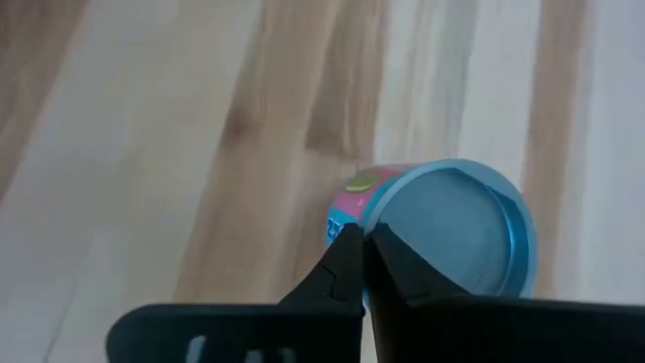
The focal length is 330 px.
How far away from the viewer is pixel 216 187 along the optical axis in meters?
0.169

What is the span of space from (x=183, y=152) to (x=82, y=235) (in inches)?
2.42

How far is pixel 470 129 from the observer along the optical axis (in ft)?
0.641

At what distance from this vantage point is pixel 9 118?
0.160 metres

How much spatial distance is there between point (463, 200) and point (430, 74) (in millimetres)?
106

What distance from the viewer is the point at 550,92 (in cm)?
20.8

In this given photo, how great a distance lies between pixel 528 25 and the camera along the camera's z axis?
8.44 inches

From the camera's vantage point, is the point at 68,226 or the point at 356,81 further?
the point at 356,81

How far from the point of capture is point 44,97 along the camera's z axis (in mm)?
164

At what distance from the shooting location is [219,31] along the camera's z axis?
18.3 centimetres

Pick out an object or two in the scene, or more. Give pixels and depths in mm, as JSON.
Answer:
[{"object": "can", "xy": [443, 237], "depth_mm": 121}]

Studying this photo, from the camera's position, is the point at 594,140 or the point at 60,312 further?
the point at 594,140

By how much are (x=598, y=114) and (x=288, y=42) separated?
0.203 metres

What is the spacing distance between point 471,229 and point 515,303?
3.67 inches

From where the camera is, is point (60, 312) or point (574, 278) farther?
point (574, 278)

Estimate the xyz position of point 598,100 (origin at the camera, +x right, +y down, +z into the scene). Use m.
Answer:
(0.179, -0.055, 0.212)

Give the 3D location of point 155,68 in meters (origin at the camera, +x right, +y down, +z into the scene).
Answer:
(-0.091, -0.063, 0.175)

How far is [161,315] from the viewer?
0.114 feet
